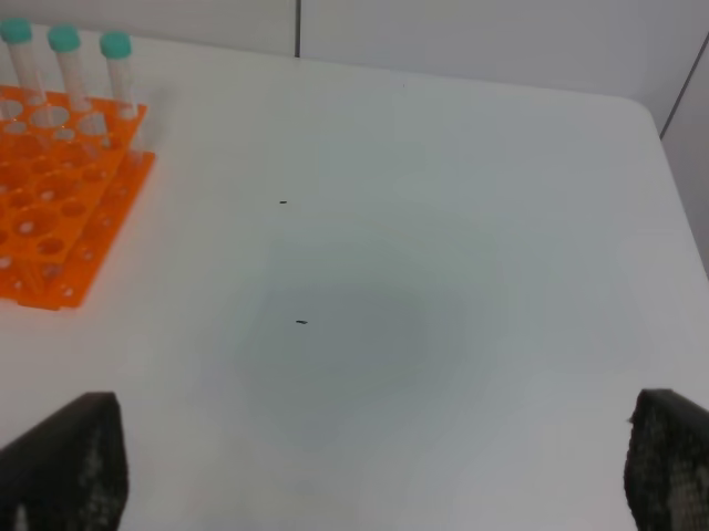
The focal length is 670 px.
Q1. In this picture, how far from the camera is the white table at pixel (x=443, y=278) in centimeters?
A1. ~51.5 cm

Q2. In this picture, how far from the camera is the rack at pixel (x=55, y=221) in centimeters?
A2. ~44.6 cm

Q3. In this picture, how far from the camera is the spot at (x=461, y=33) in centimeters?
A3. ~66.6 cm

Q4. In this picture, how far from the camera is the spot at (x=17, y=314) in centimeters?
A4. ~45.6 cm

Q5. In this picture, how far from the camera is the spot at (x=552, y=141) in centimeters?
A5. ~64.8 cm

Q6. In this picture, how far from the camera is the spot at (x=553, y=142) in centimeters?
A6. ~64.7 cm

